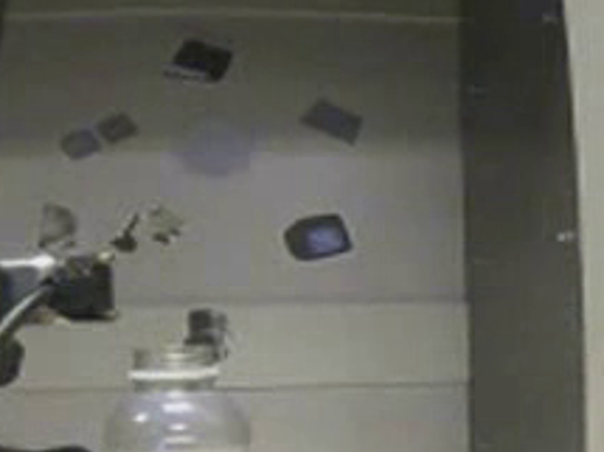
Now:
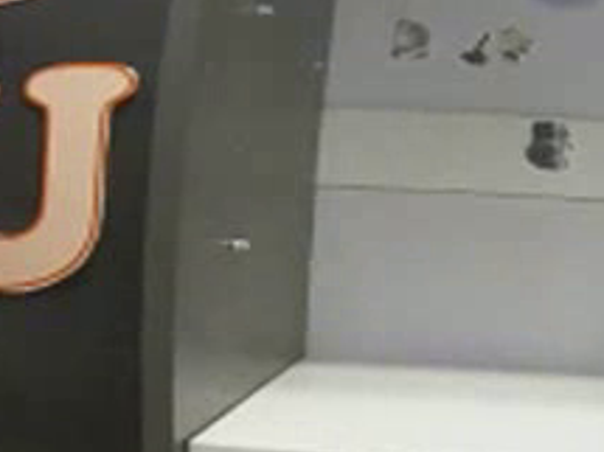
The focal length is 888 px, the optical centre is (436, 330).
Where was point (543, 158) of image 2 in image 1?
[202, 348]
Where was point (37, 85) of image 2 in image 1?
out of view
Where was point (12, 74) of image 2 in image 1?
out of view
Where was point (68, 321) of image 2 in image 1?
out of view
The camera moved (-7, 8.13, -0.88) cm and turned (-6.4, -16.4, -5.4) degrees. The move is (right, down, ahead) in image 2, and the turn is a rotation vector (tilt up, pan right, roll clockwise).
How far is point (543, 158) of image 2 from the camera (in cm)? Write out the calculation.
Match in image 1: (202, 348)
Lens distortion: too large to triangulate
Depth by eye ≈ 71.4 cm
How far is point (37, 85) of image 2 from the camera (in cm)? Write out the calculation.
Match in image 1: out of view, so can't triangulate
Depth by eye ≈ 92.6 cm
